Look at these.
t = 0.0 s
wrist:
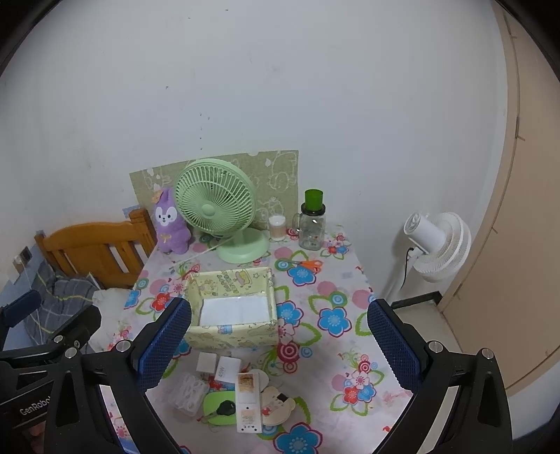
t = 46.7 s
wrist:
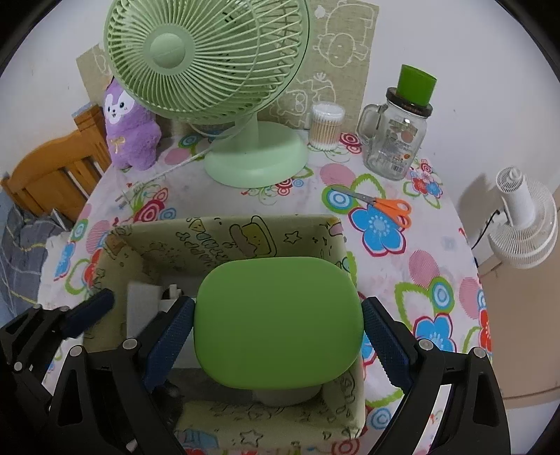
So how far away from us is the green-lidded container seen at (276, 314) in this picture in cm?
~10cm
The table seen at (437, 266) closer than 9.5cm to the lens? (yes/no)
no
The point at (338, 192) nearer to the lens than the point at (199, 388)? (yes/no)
no
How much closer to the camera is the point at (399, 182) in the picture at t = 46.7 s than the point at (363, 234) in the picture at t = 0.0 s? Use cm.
53cm
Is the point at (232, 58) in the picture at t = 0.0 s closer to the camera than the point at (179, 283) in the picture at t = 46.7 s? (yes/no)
no
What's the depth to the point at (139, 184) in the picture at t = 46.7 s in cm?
~32cm
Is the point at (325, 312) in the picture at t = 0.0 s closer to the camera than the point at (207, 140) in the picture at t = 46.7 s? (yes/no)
no
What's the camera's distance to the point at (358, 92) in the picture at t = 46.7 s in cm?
~32cm
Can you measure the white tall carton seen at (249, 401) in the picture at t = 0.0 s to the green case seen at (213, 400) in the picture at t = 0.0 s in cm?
~8cm
